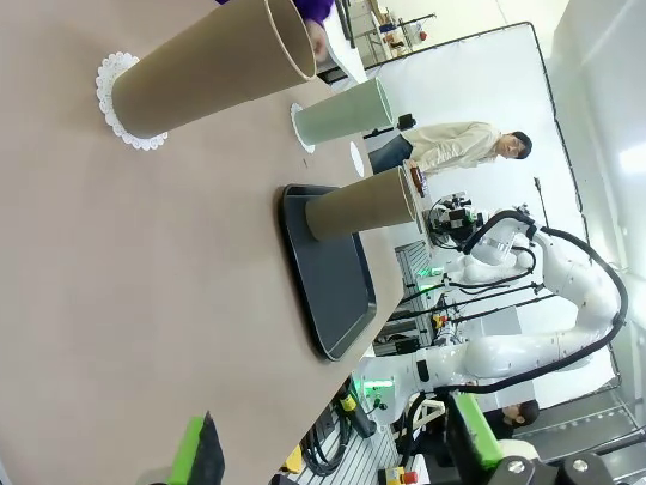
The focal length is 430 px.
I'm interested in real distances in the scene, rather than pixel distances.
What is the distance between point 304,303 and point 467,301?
2.428m

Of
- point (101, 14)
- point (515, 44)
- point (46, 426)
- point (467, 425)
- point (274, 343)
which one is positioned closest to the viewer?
point (467, 425)

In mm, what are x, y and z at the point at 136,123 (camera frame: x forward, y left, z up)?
(322, 151, 97)

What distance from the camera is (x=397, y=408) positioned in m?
1.071

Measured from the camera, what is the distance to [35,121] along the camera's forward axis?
237 mm

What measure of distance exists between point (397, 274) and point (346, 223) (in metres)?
0.683

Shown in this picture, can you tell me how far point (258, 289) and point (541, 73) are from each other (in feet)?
11.428

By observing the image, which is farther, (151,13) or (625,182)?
(625,182)

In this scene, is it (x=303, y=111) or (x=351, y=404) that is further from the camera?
(x=351, y=404)

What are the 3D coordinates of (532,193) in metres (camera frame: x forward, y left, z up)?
(3.293, -1.733, 0.416)

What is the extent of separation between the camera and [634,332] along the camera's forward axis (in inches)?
138.62

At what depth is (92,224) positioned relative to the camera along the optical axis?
0.274 metres

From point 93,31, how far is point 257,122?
1.012ft

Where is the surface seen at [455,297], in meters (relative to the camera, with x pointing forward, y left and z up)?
(2.798, -0.884, -0.366)

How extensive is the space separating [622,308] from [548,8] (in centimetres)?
383.2

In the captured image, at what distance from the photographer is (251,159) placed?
0.544 metres

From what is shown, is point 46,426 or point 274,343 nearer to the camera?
point 46,426

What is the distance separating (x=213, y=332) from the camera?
14.94 inches

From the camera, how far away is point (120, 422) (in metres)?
0.249

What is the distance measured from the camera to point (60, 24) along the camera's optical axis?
0.868 feet

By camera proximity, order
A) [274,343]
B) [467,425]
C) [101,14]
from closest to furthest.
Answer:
[467,425]
[101,14]
[274,343]

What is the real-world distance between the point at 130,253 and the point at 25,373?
5.10 inches

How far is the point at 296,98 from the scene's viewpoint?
0.781 m
